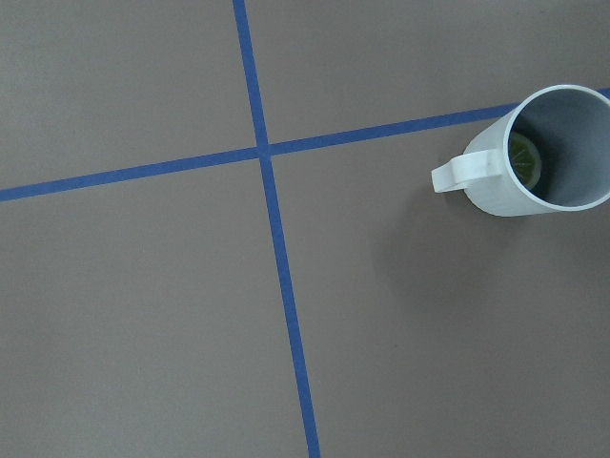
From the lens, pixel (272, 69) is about 0.382 metres away.
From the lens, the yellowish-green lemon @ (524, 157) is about 0.368 metres away.
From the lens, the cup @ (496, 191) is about 0.319 metres away.
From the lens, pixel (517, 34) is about 0.382 metres away.
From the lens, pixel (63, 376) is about 0.379 metres away.
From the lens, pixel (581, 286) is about 0.379 metres away.
